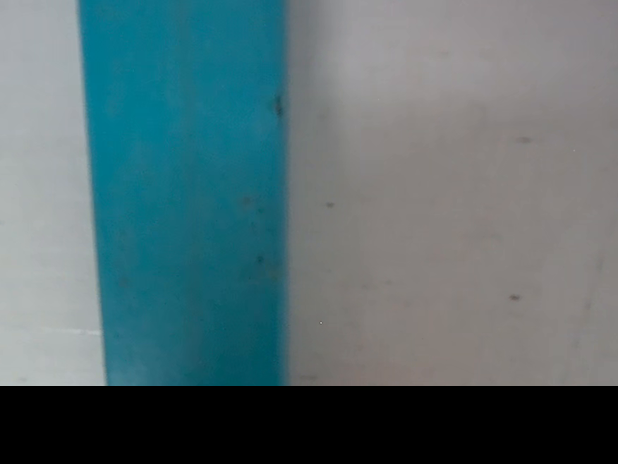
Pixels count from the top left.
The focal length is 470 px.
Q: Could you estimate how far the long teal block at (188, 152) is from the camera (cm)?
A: Around 6.9 centimetres
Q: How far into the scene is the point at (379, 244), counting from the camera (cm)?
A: Around 8.4 centimetres
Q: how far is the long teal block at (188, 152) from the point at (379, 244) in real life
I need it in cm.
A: Around 3.6 centimetres
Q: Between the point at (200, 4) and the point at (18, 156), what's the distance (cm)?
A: Around 4.2 centimetres
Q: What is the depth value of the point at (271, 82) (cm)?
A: Around 6.9 centimetres
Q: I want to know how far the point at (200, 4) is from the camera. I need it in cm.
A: Around 6.9 centimetres
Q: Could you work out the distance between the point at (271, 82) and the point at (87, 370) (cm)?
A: Around 6.0 centimetres
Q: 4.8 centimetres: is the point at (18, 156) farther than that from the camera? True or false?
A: True
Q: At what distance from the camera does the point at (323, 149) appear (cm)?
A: Around 8.3 centimetres
